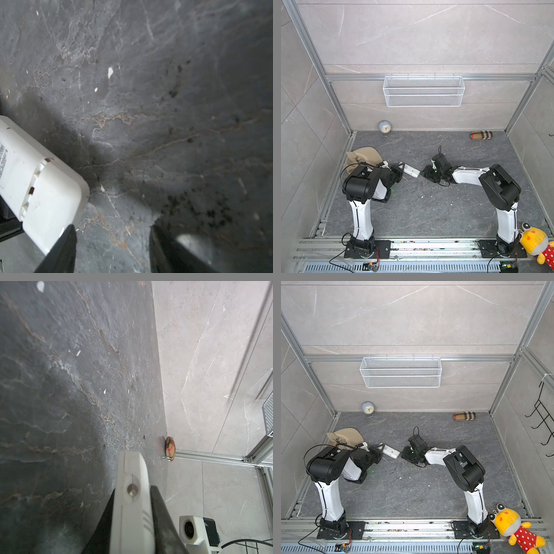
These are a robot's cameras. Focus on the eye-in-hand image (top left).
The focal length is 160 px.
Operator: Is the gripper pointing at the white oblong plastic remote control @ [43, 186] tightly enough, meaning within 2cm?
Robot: no
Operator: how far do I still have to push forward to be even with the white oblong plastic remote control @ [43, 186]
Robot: 2.5cm
